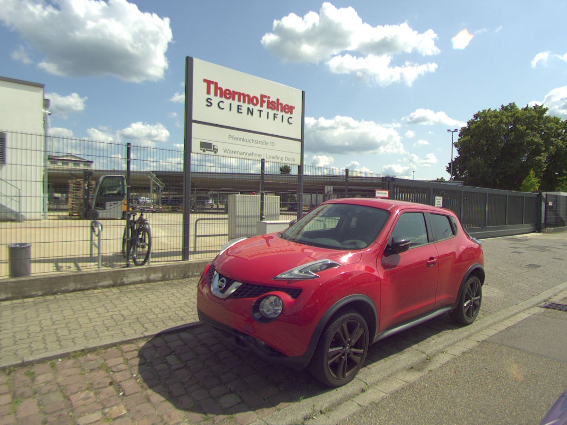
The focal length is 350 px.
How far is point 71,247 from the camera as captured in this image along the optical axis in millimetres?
8499

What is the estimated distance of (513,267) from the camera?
320 inches

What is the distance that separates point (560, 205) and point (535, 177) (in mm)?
16694

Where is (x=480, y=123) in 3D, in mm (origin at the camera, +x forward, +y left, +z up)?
(37977, -21821, 9477)

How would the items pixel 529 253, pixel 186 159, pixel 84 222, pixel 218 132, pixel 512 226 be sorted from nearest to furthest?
pixel 186 159, pixel 218 132, pixel 529 253, pixel 84 222, pixel 512 226

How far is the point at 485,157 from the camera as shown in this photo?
128 ft

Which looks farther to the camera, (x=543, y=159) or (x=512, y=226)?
(x=543, y=159)

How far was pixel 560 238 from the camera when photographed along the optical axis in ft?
49.7

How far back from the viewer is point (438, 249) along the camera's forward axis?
394 cm

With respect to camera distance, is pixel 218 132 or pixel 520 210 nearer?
pixel 218 132

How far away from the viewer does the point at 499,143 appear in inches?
1468

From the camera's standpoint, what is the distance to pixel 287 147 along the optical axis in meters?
8.99

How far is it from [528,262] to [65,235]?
12.3 metres

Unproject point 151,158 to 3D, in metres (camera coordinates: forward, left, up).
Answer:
(5.80, 2.14, 0.84)

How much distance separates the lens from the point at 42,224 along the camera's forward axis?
12.7 meters

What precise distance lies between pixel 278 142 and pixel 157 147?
3660 mm

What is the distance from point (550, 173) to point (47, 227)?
48409 millimetres

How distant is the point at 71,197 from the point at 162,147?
651 inches

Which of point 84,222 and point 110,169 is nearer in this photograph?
point 84,222

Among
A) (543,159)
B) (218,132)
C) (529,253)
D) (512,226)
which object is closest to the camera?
(218,132)

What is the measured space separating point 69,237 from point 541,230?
22148 mm

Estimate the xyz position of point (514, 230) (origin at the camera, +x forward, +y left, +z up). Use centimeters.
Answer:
(1619, -1094, -80)

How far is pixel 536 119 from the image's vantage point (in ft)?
126
